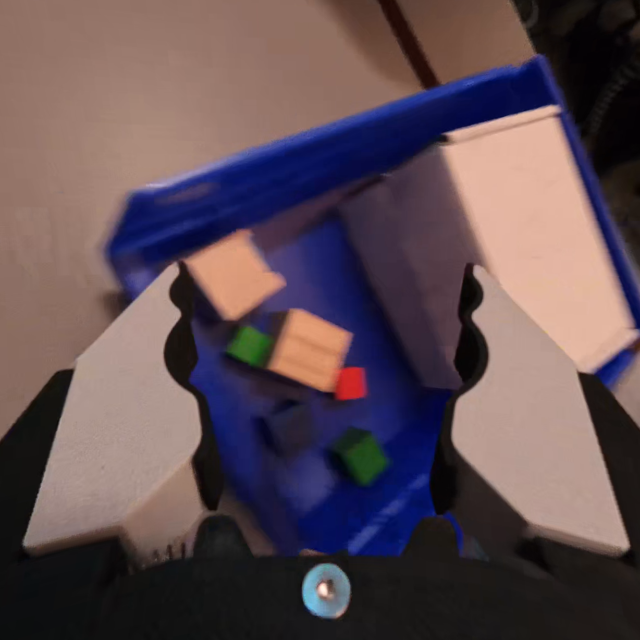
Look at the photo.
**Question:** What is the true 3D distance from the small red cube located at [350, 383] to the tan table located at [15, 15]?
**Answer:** 28.7 cm

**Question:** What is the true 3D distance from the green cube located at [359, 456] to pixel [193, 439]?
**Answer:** 21.4 cm

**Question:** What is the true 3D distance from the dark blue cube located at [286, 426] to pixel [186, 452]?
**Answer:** 18.5 cm

